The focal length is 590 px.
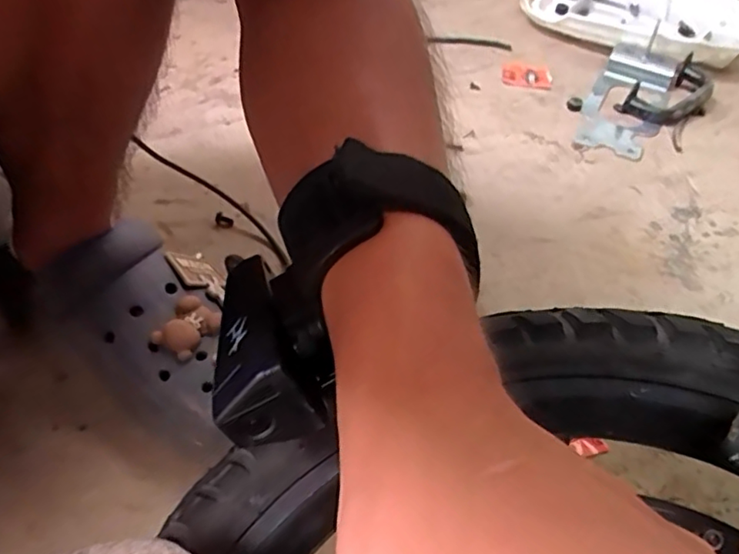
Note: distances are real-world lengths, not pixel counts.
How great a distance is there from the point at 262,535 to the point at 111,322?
23.3cm

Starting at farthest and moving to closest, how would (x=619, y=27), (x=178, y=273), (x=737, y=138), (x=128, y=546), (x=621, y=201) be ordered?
1. (x=619, y=27)
2. (x=737, y=138)
3. (x=621, y=201)
4. (x=178, y=273)
5. (x=128, y=546)

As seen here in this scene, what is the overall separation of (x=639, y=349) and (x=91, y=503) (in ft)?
1.124

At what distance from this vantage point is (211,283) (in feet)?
1.435

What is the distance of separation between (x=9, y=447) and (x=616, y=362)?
0.391m

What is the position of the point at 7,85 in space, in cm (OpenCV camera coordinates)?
(-14.9, -7.8, 27.0)

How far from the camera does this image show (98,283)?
1.332 ft

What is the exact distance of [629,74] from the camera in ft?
2.568

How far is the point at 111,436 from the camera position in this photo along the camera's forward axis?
1.356 ft

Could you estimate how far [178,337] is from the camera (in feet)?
1.306

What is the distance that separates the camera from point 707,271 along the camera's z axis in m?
0.545

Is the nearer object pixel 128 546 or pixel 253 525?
pixel 128 546

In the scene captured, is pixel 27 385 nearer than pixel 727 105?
Yes

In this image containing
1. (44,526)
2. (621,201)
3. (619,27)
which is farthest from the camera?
(619,27)

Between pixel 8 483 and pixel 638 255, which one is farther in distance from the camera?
pixel 638 255

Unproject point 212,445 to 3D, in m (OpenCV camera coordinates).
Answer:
(-0.099, 0.109, 0.378)

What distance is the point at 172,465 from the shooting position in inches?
15.51

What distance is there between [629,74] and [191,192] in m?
0.584

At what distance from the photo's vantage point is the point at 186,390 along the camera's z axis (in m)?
0.383

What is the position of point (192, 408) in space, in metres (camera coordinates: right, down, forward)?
(-0.110, 0.084, 0.378)

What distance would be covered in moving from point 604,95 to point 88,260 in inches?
25.88

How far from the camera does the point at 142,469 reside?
395 millimetres

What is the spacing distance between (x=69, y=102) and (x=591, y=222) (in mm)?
476
